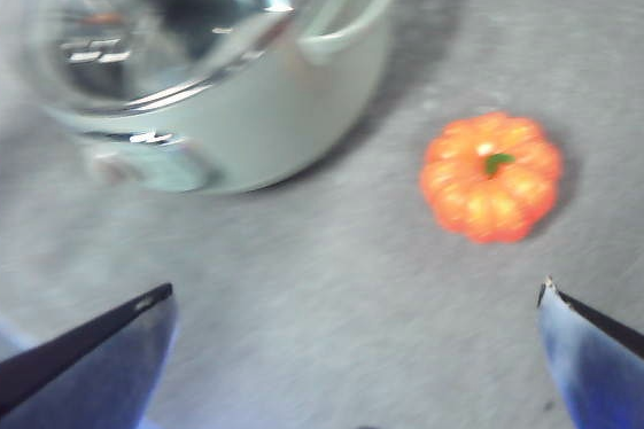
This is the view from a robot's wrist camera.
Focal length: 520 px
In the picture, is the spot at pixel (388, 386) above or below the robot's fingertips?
below
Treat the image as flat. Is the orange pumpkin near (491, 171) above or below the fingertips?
above
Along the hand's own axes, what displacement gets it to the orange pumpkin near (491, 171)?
right 7.9cm, down 2.3cm, forward 17.5cm
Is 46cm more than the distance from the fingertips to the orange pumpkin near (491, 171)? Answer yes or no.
yes
